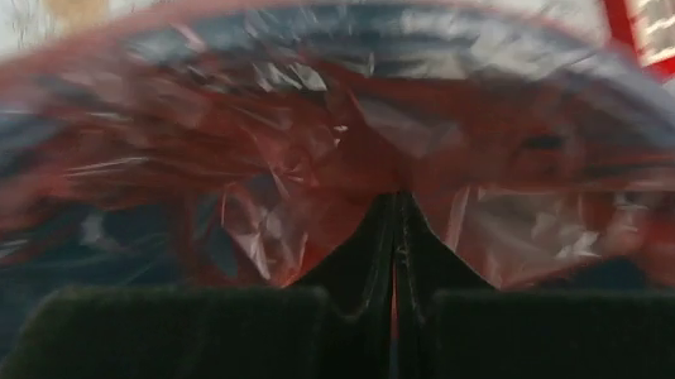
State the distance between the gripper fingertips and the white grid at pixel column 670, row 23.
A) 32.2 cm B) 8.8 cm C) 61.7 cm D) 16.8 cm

A

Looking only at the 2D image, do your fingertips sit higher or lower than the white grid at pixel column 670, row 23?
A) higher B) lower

B

